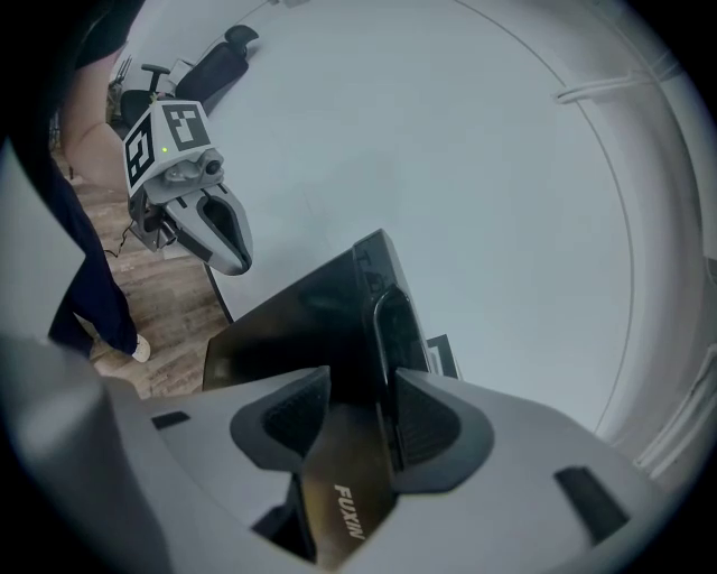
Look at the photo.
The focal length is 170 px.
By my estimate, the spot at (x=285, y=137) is 53.1cm from the camera.
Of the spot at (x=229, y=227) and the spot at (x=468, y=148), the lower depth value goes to the spot at (x=229, y=227).
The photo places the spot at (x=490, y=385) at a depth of 50.9cm.
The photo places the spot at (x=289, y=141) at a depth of 53.1cm.
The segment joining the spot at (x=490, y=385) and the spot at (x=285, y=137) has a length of 130.3cm.
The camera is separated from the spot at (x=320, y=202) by 55.1cm.
